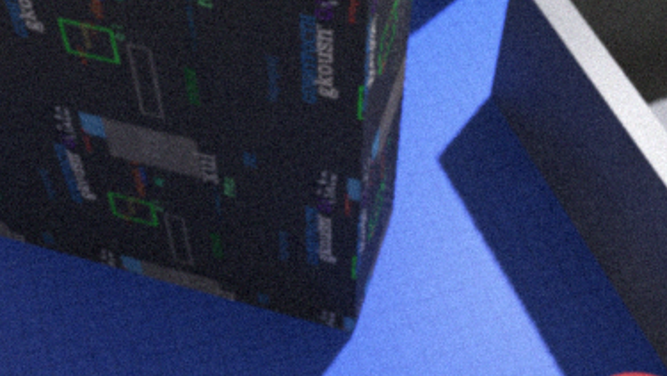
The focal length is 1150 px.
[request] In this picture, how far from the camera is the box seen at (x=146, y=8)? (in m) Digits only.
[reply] 0.319
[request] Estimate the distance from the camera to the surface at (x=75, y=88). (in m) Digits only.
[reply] 0.362
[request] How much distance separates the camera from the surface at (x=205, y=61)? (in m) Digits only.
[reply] 0.332
